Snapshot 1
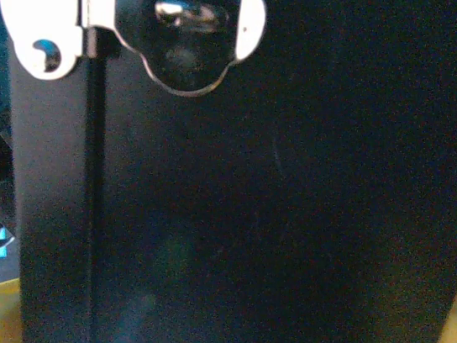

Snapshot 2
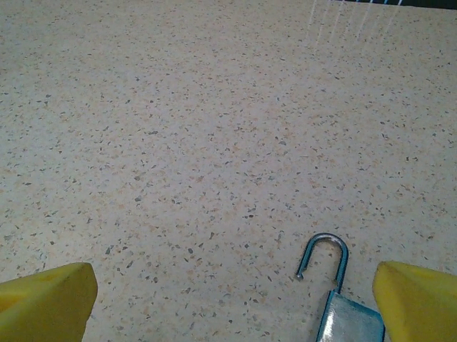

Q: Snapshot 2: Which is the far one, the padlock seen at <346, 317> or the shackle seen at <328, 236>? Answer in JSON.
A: {"value": "shackle"}
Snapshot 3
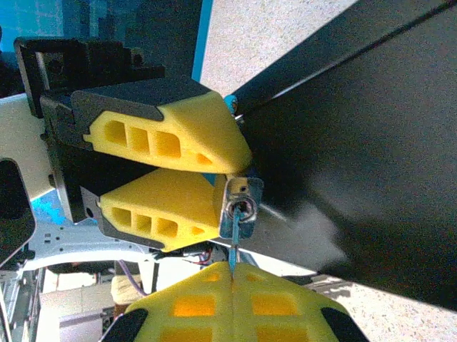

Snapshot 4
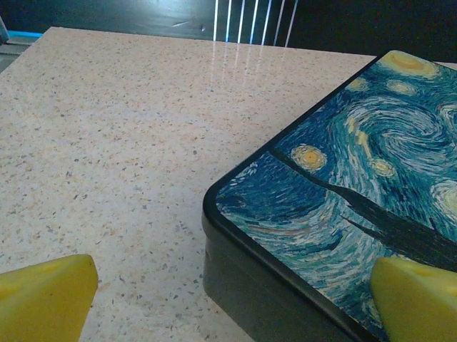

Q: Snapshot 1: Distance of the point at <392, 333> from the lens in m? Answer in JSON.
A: {"value_m": 0.064}
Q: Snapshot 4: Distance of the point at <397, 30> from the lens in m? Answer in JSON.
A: {"value_m": 0.443}
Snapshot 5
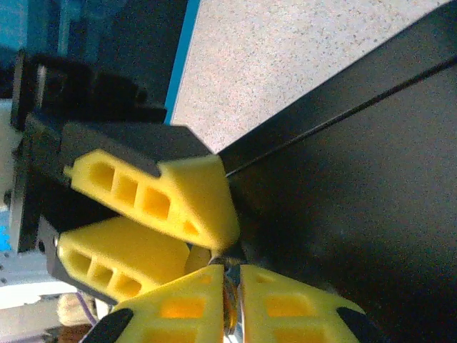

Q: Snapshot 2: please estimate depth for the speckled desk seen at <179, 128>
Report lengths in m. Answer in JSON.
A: {"value_m": 0.223}
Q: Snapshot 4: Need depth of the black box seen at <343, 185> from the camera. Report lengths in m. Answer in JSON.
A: {"value_m": 0.132}
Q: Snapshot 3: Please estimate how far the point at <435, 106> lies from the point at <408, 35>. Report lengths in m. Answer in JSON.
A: {"value_m": 0.018}
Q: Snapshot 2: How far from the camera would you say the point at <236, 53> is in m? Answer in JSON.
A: {"value_m": 0.292}
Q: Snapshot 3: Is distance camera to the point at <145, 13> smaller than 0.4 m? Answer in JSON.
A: {"value": false}
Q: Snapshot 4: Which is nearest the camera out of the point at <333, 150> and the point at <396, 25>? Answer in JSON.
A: {"value": "point at <333, 150>"}
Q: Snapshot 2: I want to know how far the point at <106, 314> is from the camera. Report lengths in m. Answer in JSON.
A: {"value_m": 0.142}
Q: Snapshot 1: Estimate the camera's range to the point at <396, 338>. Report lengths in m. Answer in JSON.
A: {"value_m": 0.064}
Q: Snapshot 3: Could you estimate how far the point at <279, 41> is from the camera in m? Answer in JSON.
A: {"value_m": 0.403}
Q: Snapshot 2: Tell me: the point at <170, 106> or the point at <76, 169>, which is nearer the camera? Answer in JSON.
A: {"value": "point at <76, 169>"}
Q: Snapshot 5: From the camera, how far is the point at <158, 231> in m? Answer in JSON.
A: {"value_m": 0.139}
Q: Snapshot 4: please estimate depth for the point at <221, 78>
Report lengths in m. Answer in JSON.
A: {"value_m": 0.346}
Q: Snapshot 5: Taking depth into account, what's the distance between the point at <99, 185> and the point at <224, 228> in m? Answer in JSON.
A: {"value_m": 0.049}
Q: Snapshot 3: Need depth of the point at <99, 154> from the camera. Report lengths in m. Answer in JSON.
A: {"value_m": 0.145}
